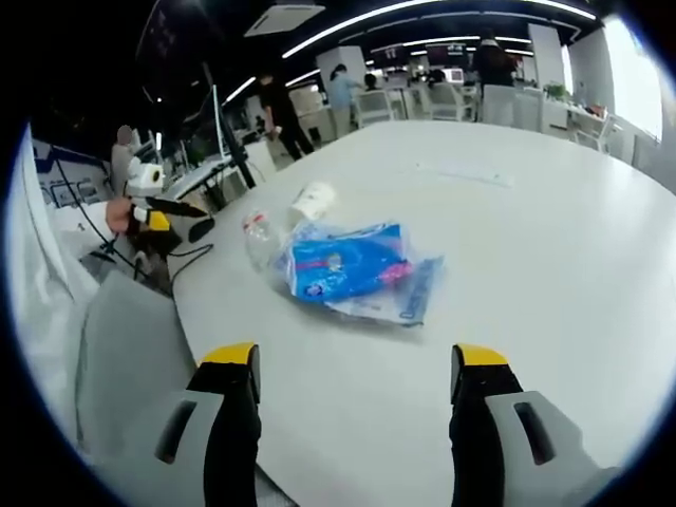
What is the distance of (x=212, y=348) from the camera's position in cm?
24.6

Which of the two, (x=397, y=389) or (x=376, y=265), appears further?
(x=376, y=265)

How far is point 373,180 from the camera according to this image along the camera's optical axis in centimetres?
50.5

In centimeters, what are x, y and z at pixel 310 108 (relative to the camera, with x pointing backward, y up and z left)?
(-430.1, 309.4, 90.7)

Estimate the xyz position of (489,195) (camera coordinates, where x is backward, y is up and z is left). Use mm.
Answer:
(-348, 92, -256)

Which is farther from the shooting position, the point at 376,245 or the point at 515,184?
the point at 515,184

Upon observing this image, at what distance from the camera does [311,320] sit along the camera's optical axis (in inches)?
9.95

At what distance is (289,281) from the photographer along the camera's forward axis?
0.805 ft

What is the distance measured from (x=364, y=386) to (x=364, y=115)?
128.20 inches

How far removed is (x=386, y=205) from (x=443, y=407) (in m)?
0.338

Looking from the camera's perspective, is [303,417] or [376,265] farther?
[376,265]

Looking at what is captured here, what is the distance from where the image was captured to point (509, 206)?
31.2 cm

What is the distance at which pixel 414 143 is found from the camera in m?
0.663

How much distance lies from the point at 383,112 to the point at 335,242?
2.931 m

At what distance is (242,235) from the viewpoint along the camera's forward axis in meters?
0.470

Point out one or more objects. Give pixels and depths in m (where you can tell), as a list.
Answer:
- bottle [259, 238]: 0.350 m
- clear pouch [410, 298]
- blue packet [350, 262]: 0.259 m

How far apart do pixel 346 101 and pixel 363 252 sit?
3610 mm

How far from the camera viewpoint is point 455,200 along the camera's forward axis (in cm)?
36.3
